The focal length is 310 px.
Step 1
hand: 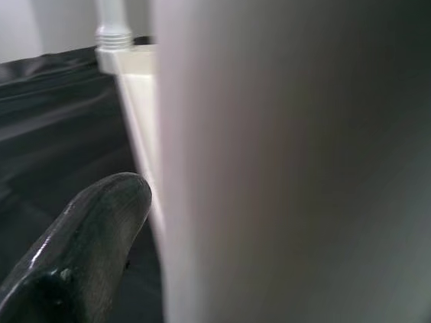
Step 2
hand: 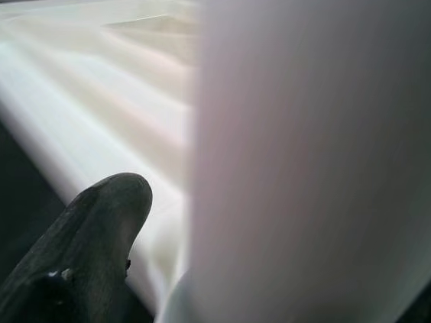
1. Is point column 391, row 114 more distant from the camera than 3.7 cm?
yes
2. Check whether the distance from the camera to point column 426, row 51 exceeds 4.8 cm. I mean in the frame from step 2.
yes
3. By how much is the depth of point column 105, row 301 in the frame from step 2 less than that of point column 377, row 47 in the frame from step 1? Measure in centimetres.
3.5 cm
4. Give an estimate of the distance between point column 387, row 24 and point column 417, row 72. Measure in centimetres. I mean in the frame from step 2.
approximately 2.1 cm
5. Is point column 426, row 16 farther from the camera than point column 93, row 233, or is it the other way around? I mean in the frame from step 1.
point column 426, row 16
